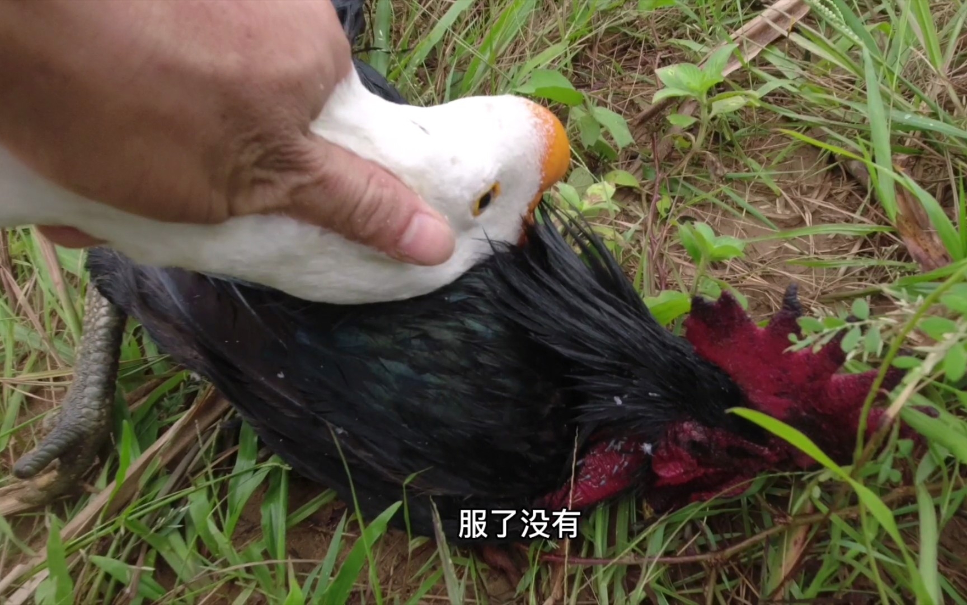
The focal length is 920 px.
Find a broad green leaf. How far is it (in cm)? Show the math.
Location: (551, 87)
Endpoints: (517, 86), (583, 96)
Apparent size = √((583 - 517)² + (96 - 86)²) = 67 px
True size ≈ 4.0 cm
Distance from the camera = focal length × true size / apparent size = 920 × 4.0 / 67 = 54.9 cm
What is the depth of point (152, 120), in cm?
30.1
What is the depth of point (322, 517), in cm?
47.9
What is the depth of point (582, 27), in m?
0.60
